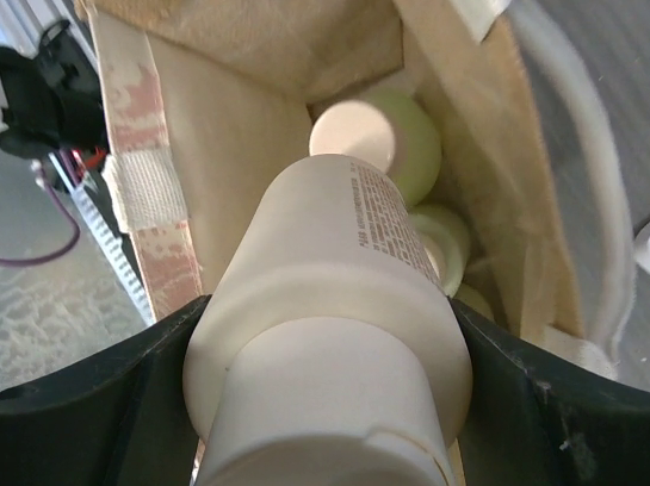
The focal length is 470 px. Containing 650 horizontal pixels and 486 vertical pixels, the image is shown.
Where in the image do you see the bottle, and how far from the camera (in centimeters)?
(341,303), 9.6 centimeters

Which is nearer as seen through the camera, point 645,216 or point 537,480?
point 537,480

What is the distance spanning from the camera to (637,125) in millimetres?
358

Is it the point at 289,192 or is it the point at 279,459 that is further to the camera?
the point at 289,192

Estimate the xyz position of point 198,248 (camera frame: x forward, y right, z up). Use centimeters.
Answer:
(25.5, -6.8, -0.3)

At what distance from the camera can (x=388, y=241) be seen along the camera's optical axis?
11.8 centimetres

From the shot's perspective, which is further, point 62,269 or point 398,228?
point 62,269

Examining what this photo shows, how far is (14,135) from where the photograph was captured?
0.425 m

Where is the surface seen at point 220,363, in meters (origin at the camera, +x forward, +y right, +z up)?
(0.102, -0.023, -0.026)

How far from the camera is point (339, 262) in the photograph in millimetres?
99

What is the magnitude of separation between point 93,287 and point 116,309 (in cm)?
4.1

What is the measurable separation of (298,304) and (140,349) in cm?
3.5

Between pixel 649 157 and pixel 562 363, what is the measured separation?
353 millimetres

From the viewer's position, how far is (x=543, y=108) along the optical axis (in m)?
0.381

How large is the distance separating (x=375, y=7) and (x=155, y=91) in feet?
0.493

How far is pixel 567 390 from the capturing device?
0.235 ft

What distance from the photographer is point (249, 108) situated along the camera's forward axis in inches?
12.76

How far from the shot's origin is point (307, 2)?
0.865ft
